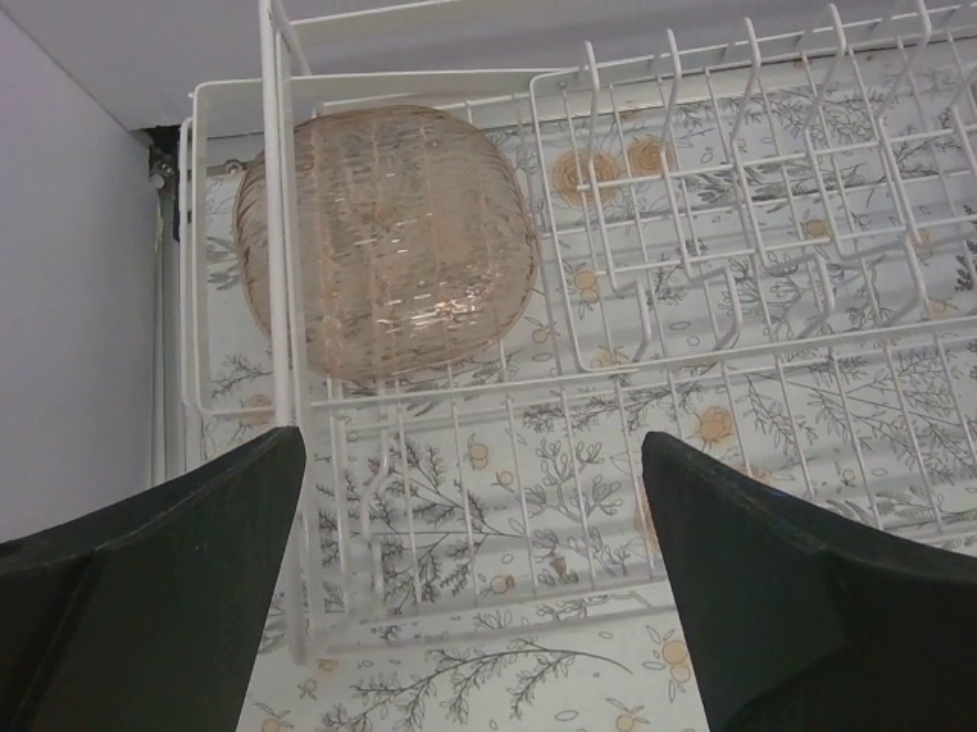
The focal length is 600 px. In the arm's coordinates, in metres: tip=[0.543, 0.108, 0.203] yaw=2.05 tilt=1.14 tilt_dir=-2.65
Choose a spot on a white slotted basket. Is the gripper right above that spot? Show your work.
White slotted basket: pixel (754, 205)
Where the gripper would land: (482, 491)
Error right in the picture ~ 0.159 m
Error up in the picture ~ 0.167 m
Picture right, in the arm's axes = (cos(yaw), sin(yaw)) = (cos(2.05), sin(2.05)) = (-0.461, 0.887)
Picture up, in the arm's axes = (-sin(yaw), cos(yaw)) = (-0.887, -0.461)
Move = error right * picture right + error up * picture up = 0.159 * (-0.461, 0.887) + 0.167 * (-0.887, -0.461) = (-0.221, 0.064) m
Target = tip + move = (0.543, 0.108) + (-0.221, 0.064) = (0.322, 0.172) m
Length of the move = sqrt((-0.221)**2 + 0.064**2) = 0.230 m
Lined up (within 0.02 m)? 0.230 >= 0.02, so no
